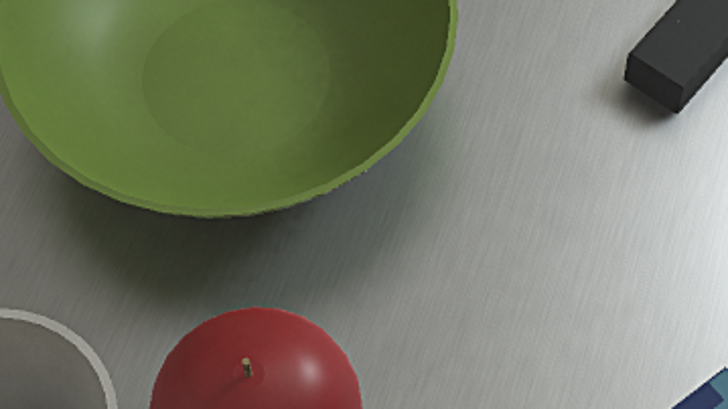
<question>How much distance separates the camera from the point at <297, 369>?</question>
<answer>About 59.3 centimeters.</answer>
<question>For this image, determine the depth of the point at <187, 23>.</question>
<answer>Somewhere near 73.3 centimeters.</answer>
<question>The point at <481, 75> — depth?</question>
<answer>It's roughly 72.2 centimeters from the lens.</answer>
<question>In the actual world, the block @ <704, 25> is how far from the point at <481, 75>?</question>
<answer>Best guess: 9.2 centimeters.</answer>
